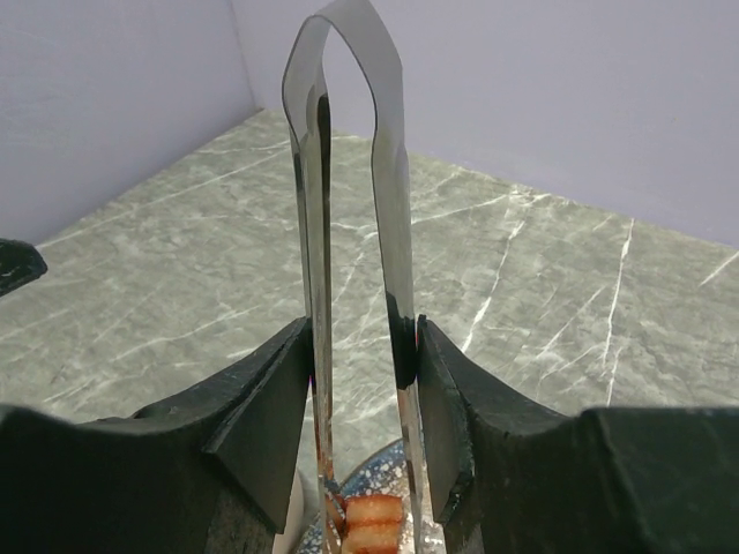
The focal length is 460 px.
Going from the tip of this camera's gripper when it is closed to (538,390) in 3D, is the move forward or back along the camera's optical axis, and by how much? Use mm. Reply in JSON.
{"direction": "forward", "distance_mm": 180}

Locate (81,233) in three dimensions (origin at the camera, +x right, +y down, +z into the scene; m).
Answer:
(-0.342, -0.047, 0.518)

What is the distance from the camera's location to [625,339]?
1.152 ft

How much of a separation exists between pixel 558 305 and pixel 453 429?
1.108 ft

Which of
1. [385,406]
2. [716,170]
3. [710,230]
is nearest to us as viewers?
[385,406]

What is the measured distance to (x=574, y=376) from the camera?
334 mm

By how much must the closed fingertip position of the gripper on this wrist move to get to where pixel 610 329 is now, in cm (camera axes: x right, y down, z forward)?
(19.0, 2.5, 21.0)

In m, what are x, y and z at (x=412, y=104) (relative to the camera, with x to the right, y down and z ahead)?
(0.041, -0.202, 0.538)

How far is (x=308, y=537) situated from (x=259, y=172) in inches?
17.03

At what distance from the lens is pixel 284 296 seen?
419 millimetres

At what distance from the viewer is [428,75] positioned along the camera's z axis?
1.643ft

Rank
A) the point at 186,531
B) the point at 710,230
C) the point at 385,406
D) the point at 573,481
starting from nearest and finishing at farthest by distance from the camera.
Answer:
the point at 573,481
the point at 186,531
the point at 385,406
the point at 710,230

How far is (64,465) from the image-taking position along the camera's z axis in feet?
0.130

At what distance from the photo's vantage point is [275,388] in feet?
0.329

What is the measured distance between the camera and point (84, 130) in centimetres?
53.6

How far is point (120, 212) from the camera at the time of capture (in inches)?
21.19

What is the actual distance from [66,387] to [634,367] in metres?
0.450

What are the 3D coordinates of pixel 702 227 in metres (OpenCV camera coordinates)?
(0.302, -0.043, 0.417)

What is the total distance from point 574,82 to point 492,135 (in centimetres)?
10.3

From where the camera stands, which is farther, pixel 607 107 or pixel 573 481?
pixel 607 107

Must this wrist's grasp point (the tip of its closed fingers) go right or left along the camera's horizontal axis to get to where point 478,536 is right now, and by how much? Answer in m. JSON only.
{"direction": "right", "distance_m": 0.020}

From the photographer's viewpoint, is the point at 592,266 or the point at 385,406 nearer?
the point at 385,406

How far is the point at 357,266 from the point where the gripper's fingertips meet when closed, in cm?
29.0

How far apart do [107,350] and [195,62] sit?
421mm

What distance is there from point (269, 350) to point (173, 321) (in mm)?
336

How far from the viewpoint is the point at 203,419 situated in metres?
0.069
